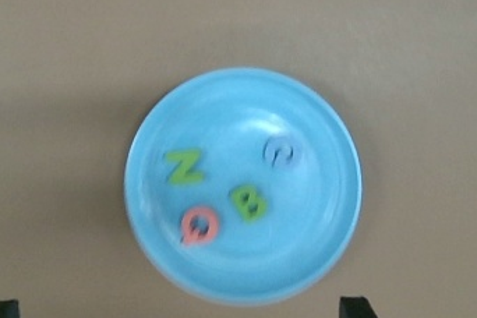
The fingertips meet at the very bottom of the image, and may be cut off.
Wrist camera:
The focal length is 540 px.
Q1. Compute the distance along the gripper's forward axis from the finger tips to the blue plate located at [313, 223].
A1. Roughly 29.4 centimeters ahead of the tips.

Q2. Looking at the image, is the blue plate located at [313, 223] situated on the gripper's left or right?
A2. Right, no doubt.

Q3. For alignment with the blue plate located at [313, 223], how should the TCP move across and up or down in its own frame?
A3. The gripper should go 9.8 centimeters to the right and 7.2 centimeters down.

